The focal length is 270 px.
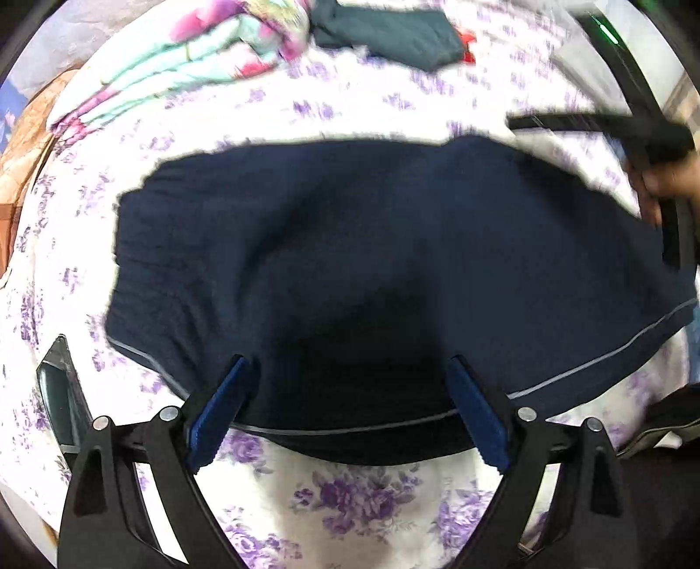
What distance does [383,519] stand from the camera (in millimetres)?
116

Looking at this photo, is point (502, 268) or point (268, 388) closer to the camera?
point (268, 388)

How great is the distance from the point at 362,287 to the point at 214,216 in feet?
0.302

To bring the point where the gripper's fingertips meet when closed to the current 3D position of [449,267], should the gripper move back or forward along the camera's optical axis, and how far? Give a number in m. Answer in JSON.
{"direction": "forward", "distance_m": 0.029}

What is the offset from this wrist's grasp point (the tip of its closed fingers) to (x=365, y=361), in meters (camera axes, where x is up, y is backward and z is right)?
(-0.004, -0.008, 0.009)

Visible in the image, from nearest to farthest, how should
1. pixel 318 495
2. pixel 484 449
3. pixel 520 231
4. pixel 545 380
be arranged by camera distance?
pixel 484 449, pixel 318 495, pixel 545 380, pixel 520 231

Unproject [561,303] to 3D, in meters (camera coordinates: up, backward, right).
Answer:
(-0.012, -0.162, 0.166)

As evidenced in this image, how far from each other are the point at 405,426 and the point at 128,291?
183mm

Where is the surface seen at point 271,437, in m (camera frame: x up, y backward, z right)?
(-0.080, -0.125, -0.042)

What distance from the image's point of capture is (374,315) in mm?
145

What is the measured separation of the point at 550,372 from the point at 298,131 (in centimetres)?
28.1

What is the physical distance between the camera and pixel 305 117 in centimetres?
21.4

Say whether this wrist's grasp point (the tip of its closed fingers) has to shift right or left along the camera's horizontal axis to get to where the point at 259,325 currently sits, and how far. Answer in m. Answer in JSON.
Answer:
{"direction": "left", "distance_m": 0.046}

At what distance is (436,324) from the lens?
0.488ft

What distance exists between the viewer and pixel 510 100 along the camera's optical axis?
10.96 inches

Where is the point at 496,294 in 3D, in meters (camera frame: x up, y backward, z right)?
(-0.004, -0.159, 0.098)

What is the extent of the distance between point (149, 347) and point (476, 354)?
7.64 inches

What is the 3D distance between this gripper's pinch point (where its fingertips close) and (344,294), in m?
0.034

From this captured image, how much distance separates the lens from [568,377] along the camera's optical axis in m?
0.149

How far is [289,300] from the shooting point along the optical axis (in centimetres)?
13.8

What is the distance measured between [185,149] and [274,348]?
21.0 centimetres

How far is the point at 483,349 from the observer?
0.487 ft

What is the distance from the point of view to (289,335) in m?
0.136

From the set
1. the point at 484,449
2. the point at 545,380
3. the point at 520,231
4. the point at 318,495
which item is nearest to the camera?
the point at 484,449

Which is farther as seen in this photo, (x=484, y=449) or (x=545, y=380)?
(x=545, y=380)

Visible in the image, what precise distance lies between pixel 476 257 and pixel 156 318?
20.3 cm
